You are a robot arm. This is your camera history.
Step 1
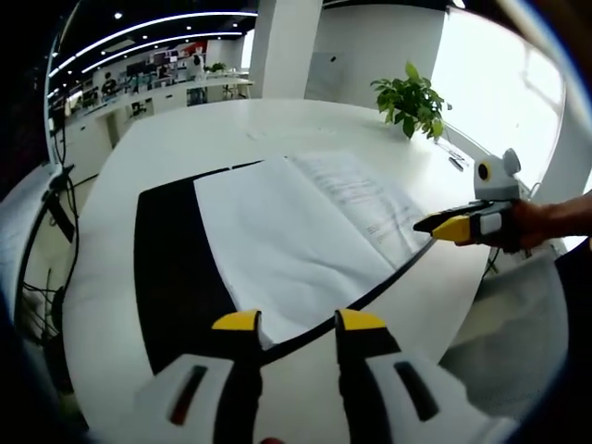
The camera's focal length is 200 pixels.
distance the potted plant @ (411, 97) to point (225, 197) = 35 in.
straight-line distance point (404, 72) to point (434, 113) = 77 in.
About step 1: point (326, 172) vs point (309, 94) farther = Point (309, 94).
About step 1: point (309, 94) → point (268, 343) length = 153 in.
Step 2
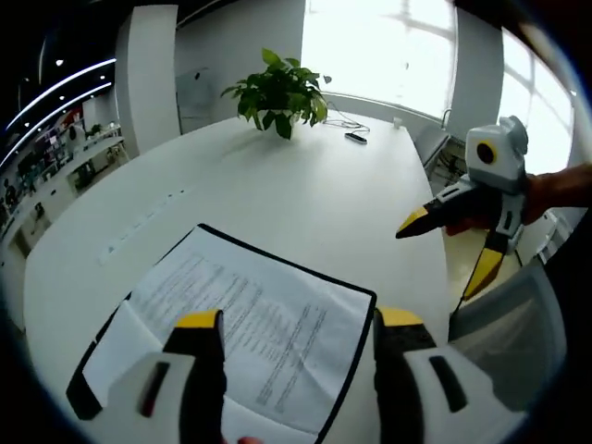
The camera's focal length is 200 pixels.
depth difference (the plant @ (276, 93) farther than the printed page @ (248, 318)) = 15 in.
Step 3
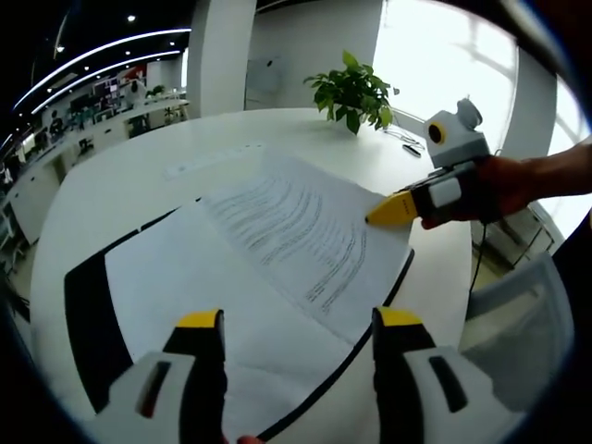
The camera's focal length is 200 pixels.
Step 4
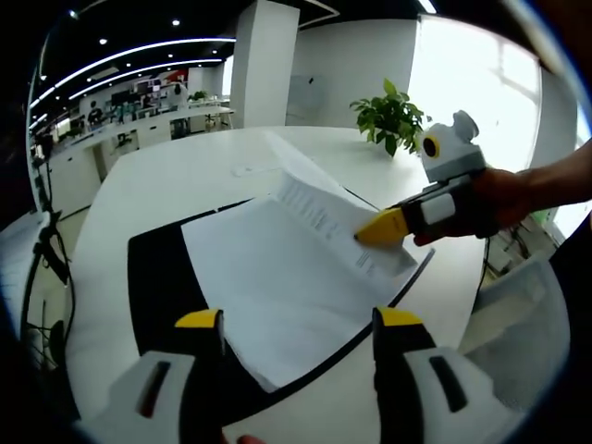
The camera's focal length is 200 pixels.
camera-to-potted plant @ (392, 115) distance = 28 in.
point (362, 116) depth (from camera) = 33 in.
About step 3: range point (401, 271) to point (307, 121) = 33 in.
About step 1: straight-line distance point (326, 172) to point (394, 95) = 26 in.
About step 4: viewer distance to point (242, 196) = 16 in.
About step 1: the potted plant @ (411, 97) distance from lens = 25 in.
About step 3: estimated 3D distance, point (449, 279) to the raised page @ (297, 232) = 10 in.
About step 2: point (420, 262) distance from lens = 11 in.
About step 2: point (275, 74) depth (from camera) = 22 in.
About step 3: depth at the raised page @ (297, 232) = 10 in.
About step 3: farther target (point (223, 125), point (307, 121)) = Point (307, 121).
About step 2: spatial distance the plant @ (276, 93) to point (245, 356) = 29 in.
